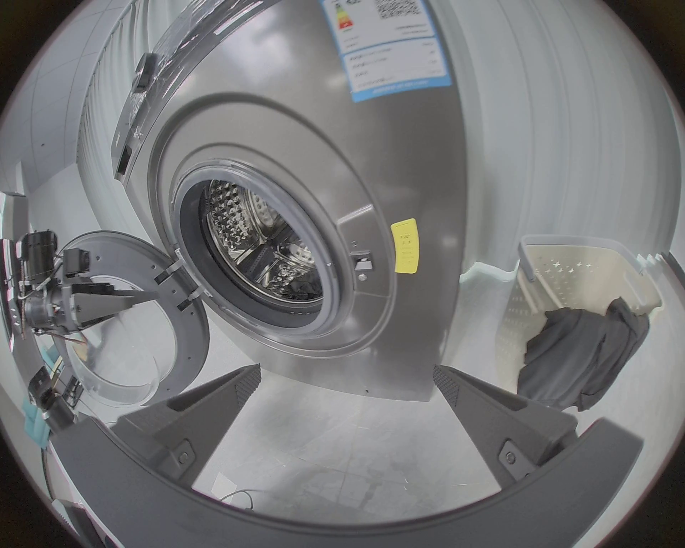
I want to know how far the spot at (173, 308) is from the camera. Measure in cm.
31.3 cm
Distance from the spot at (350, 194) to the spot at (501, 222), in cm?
77.1 cm
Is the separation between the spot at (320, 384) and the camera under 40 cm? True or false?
false
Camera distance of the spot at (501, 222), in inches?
22.9 in
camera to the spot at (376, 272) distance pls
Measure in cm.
19.5 cm
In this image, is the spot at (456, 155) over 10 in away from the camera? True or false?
false
